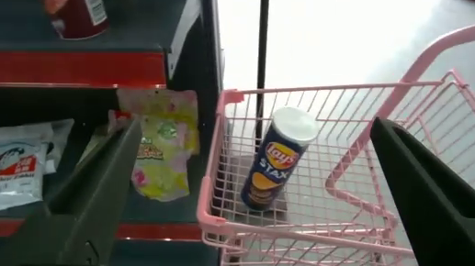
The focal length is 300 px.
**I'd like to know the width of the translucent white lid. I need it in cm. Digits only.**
6.5

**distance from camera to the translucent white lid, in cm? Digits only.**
41.7

